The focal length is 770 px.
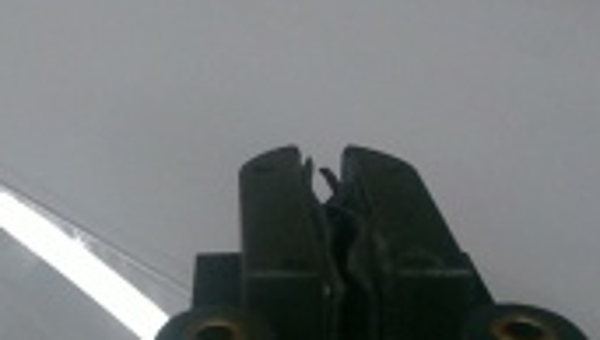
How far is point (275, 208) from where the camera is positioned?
0.090m

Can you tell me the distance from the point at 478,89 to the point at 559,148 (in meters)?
0.026

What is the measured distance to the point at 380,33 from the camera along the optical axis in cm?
21.2

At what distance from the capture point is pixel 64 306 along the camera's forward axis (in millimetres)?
165

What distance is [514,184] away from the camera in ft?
0.602

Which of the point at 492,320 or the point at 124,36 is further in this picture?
the point at 124,36

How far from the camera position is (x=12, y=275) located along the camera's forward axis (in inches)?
6.68

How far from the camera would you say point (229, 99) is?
199mm

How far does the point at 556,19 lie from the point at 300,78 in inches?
2.91

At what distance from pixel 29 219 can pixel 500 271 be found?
0.109 meters

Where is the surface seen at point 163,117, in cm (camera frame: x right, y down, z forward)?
(-3.6, -1.4, 19.6)

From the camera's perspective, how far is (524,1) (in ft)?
0.718

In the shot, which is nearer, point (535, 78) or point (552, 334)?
point (552, 334)

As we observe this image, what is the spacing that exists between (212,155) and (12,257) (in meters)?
0.053

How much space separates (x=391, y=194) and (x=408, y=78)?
114 millimetres

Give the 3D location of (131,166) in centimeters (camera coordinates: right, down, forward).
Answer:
(-4.2, -0.1, 18.7)

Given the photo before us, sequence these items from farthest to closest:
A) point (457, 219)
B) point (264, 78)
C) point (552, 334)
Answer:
point (264, 78), point (457, 219), point (552, 334)

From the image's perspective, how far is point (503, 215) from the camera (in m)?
0.178

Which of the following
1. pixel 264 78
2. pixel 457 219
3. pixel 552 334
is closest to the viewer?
pixel 552 334

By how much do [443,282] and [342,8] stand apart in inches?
5.99

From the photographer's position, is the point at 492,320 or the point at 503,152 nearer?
the point at 492,320

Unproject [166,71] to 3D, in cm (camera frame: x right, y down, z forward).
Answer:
(-3.6, -2.7, 20.5)

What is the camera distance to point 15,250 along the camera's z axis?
17.3 cm
